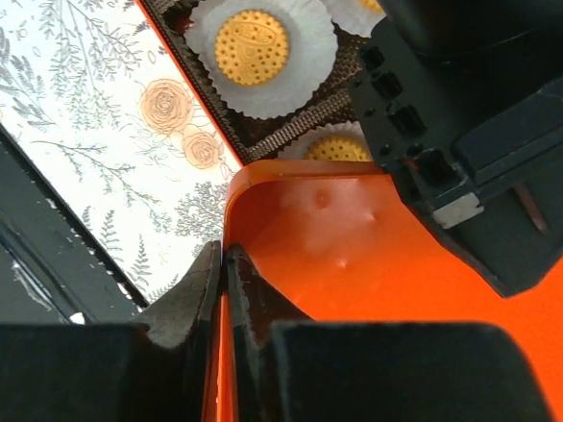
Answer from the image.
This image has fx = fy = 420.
* **distance from fingertips to the golden cookie at (252, 37):** 0.168 m
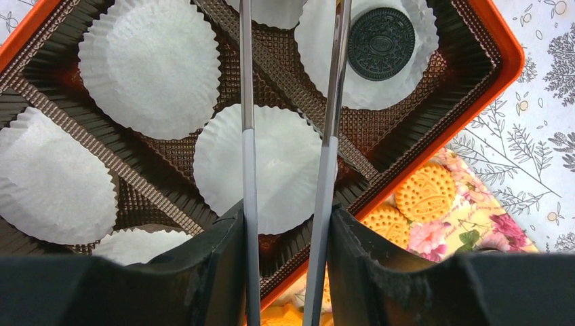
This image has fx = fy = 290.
* **distance from fingertips to the orange cookie at (426, 193):** 0.132 m
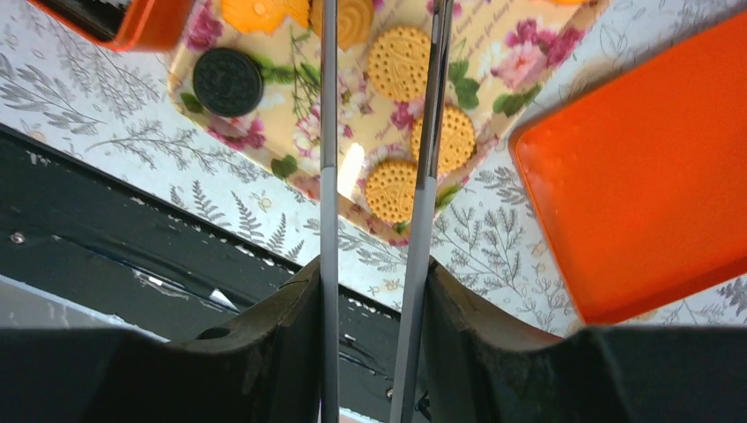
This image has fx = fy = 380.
* **distance from fingertips to the flowered tray at (514, 35):** 0.203 m
